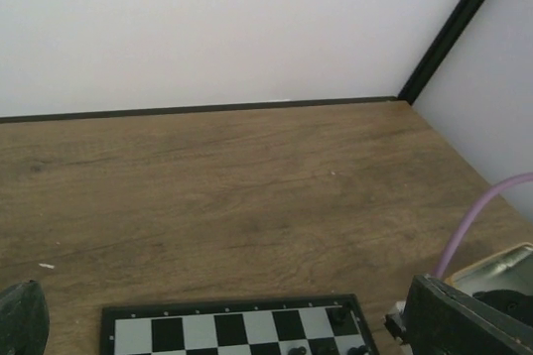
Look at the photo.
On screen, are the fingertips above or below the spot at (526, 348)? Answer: Above
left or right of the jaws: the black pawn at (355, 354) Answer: Right
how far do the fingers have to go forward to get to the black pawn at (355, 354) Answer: 7.8 inches
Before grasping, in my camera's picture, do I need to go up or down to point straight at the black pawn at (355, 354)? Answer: Down
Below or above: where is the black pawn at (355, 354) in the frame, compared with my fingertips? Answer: Below
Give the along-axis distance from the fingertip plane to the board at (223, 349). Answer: 7.5 inches
